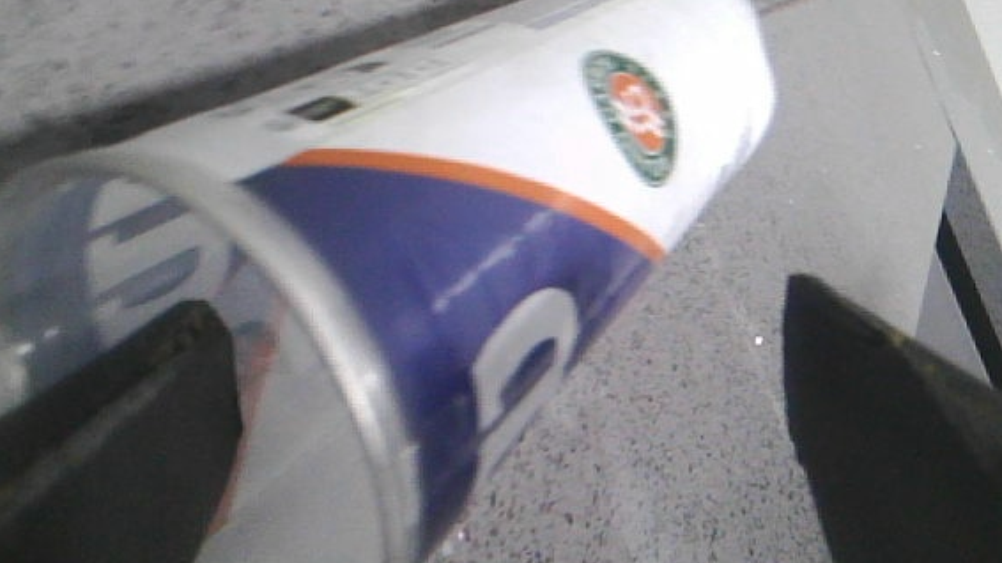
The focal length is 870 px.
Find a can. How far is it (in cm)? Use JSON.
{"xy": [413, 225], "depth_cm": 11.0}
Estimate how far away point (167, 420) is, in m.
0.09
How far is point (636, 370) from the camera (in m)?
0.28
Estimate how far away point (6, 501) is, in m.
0.06
